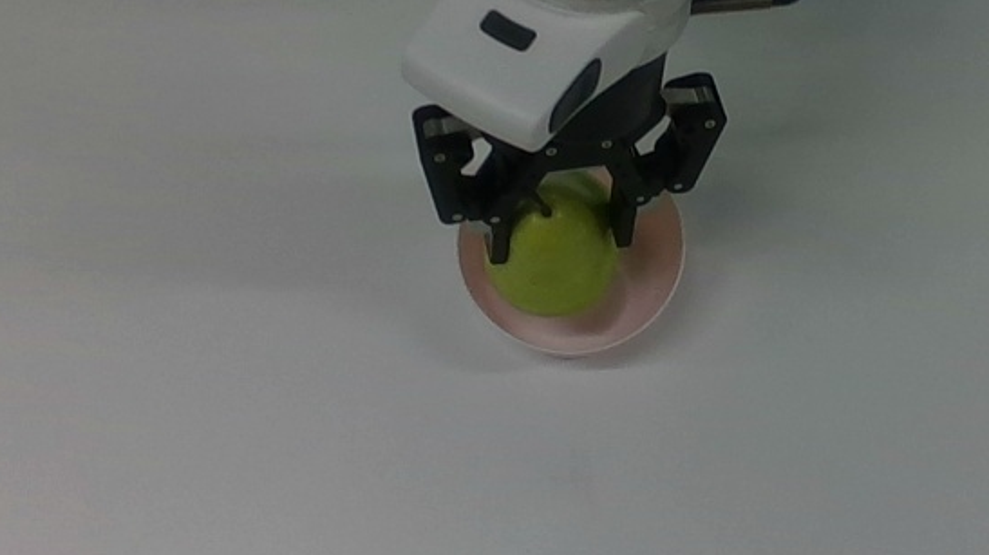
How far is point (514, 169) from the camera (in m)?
0.739
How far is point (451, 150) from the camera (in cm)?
71.1
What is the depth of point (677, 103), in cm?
72.6
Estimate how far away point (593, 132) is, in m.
0.671
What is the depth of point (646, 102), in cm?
67.5
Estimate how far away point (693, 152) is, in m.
0.745
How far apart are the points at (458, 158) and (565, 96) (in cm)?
13.3
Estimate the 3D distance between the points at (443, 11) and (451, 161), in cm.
11.7
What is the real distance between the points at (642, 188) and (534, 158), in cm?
7.1
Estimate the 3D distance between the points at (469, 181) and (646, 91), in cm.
12.4
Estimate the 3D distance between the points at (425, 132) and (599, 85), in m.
0.119
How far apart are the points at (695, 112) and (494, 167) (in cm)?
9.6
